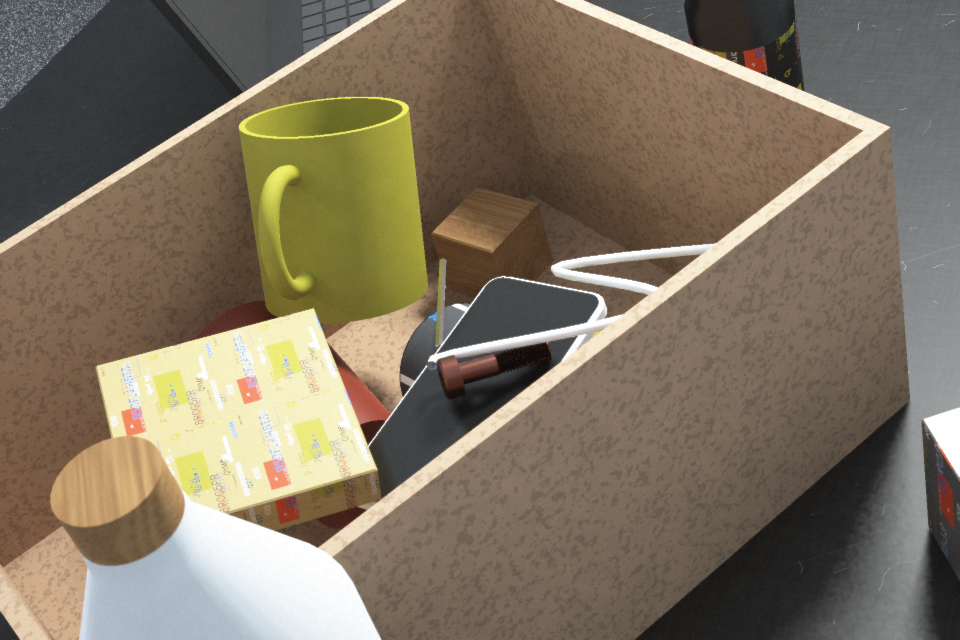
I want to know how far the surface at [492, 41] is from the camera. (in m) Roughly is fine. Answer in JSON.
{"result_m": 0.85}
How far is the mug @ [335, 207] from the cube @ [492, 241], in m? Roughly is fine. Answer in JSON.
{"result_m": 0.13}
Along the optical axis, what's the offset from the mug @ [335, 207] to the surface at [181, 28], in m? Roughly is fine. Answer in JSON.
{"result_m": 0.26}
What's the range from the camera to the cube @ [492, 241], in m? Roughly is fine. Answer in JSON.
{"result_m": 0.83}
